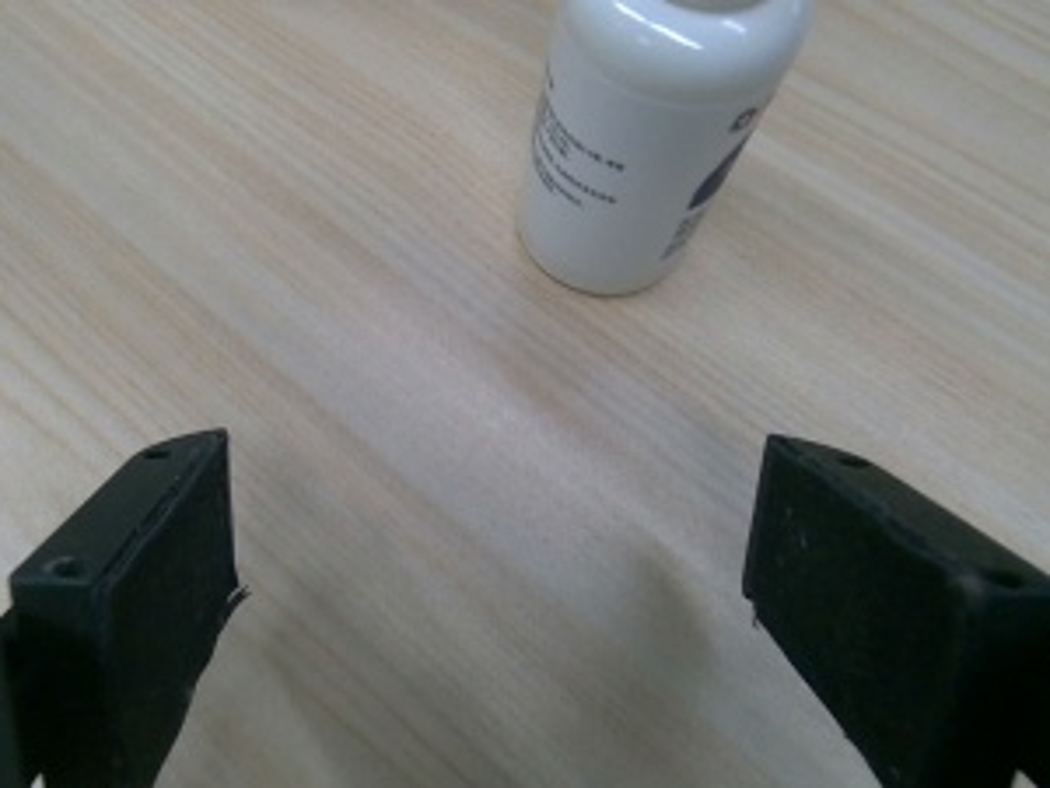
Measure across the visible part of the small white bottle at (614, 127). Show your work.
Physical span ≈ 2.9 cm
Opposite edges: (537, 110), (735, 154)
Span in pixels = √((735 − 537)² + (154 − 110)²) = 203 px
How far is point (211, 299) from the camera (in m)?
0.13
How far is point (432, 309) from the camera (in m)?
0.13
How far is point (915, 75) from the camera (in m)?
0.16
